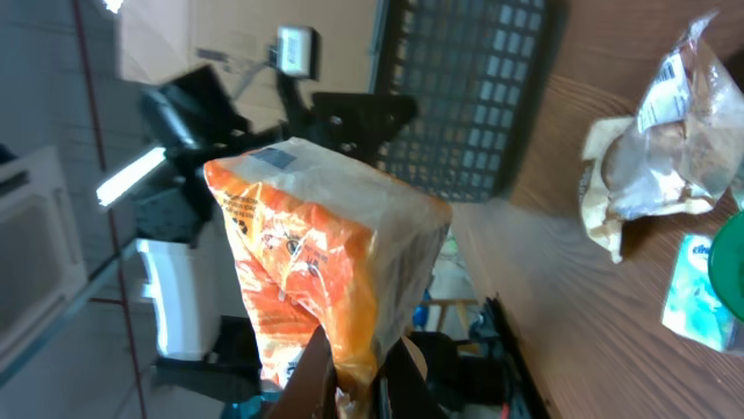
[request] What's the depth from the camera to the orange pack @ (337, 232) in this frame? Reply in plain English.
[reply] It's 70 millimetres away.
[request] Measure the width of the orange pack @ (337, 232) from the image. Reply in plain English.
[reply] Close to 48 millimetres.
